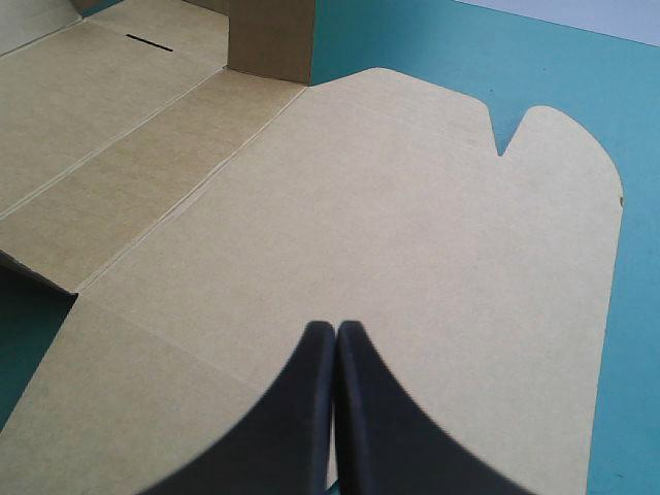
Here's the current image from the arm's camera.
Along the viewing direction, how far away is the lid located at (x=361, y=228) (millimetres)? 362
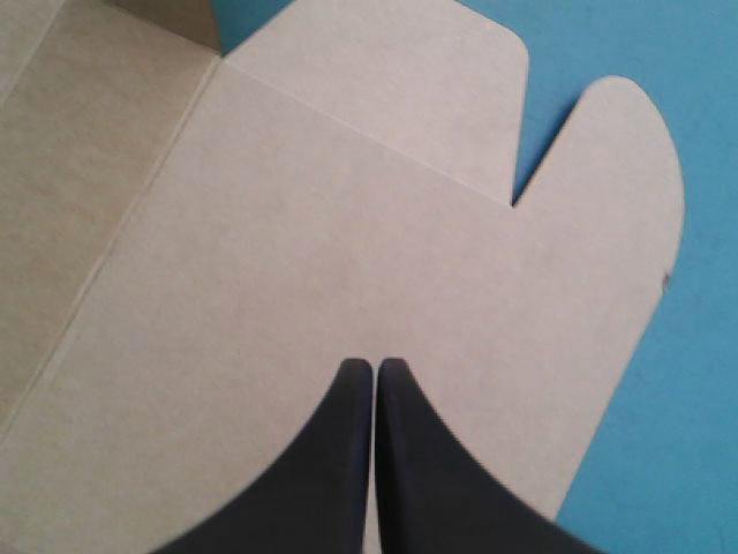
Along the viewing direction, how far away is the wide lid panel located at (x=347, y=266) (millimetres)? 324
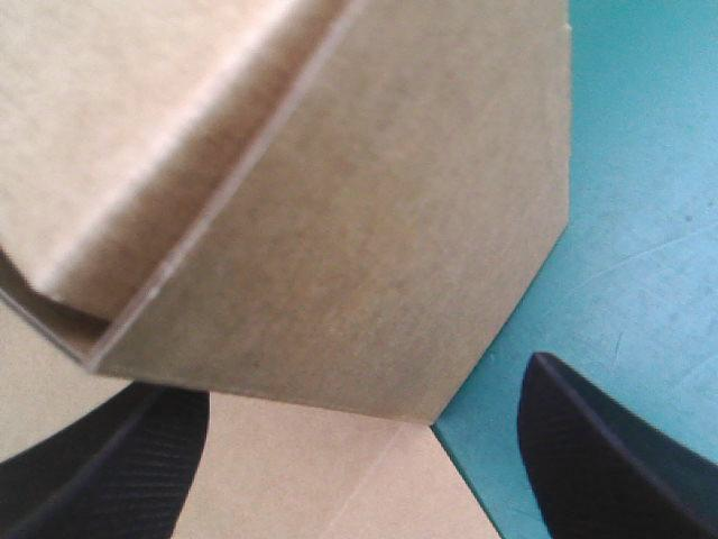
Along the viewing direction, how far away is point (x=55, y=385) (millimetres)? 311
